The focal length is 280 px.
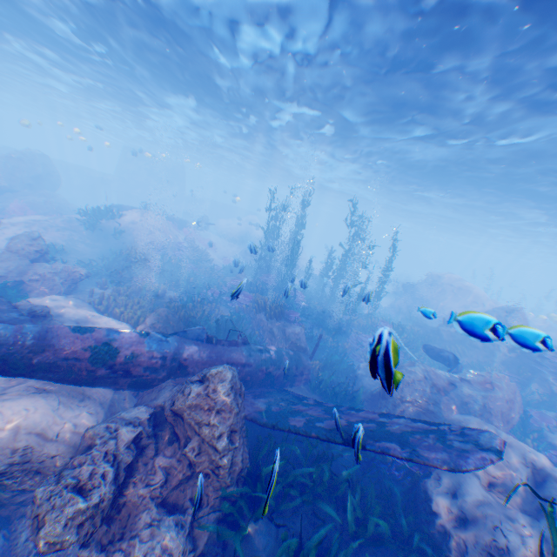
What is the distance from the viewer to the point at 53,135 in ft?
255

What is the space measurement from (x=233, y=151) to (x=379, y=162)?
19.1m

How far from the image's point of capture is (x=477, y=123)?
13648 millimetres

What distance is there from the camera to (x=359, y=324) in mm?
18469

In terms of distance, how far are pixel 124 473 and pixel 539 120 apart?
61.3ft

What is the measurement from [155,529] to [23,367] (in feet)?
11.9

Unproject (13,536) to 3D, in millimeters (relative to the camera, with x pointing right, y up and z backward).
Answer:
(-5122, -4988, -5383)

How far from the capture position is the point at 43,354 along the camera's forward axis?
5.16m

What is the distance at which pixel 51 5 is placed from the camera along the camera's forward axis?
14094 mm

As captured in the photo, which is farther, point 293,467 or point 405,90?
point 405,90

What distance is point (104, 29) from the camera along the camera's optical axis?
1486 centimetres

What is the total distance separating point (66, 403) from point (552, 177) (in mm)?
25404

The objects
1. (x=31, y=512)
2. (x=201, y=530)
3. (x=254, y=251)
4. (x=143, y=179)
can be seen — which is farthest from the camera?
(x=143, y=179)

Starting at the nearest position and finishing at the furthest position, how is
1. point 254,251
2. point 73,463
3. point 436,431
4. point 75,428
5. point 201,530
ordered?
1. point 73,463
2. point 201,530
3. point 75,428
4. point 436,431
5. point 254,251

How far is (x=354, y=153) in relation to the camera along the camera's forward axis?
75.2 ft

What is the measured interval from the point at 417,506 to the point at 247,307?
1039 cm

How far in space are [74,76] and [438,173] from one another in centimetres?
3133

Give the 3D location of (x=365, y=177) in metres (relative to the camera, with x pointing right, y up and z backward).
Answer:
(9.03, 10.57, -29.03)

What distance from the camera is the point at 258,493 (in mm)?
4863

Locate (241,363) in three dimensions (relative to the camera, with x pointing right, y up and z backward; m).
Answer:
(-1.08, -2.48, -8.15)

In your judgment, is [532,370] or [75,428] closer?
[75,428]

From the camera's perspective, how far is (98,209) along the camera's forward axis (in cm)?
2009

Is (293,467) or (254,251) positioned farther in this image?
(254,251)
